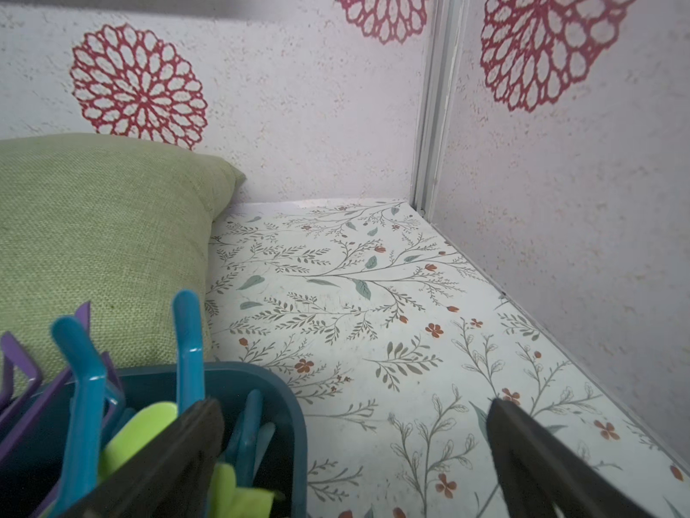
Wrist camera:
The estimated depth of the spot at 10,168 from the camera is 231 millimeters.
The spot at 611,248 sits 268 millimeters from the camera.
Measured in 3D, the distance from the spot at 343,259 to the spot at 138,383 is 256 millimeters.
Measured from the camera, the spot at 666,16 is 211 millimeters away.
Of the two, the spot at 373,128 and the spot at 194,435, the farther is the spot at 373,128.
